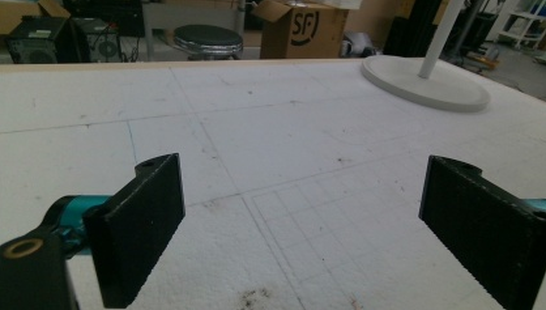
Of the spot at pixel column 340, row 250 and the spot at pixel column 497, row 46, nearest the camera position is the spot at pixel column 340, row 250.
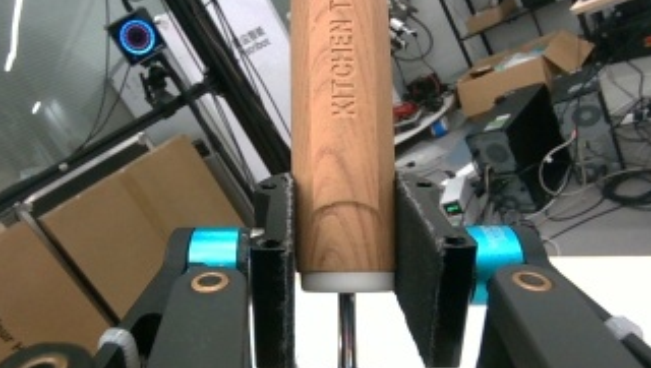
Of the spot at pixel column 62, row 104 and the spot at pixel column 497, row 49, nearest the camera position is the spot at pixel column 62, row 104.
